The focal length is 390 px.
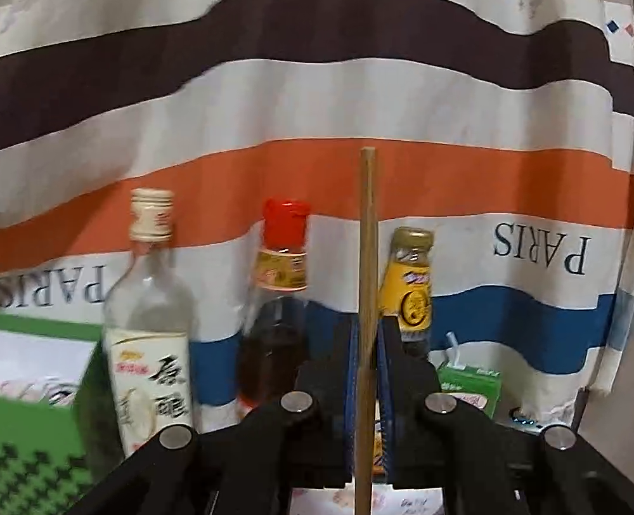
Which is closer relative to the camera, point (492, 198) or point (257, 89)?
point (257, 89)

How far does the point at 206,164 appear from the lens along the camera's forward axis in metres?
0.270

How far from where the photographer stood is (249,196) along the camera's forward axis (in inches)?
11.27

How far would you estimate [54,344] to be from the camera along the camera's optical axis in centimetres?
26.9

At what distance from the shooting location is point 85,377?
0.229 meters

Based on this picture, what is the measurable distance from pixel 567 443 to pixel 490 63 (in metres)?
0.354

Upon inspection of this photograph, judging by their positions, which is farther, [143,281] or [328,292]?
[328,292]

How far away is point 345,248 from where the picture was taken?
0.315 m

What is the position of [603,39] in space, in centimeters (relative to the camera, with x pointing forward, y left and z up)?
(25.2, -27.0, 20.6)

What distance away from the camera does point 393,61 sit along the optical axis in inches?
10.64

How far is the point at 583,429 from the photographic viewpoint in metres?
0.385

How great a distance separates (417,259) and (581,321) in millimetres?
169

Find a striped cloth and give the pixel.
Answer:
[299, 23]

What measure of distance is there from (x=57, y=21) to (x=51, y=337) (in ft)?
0.820

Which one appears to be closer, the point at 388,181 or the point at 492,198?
the point at 388,181

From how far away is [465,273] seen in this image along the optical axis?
36.4 cm

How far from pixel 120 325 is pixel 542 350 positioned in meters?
0.351

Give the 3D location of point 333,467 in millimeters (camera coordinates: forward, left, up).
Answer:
(70, -2, -42)
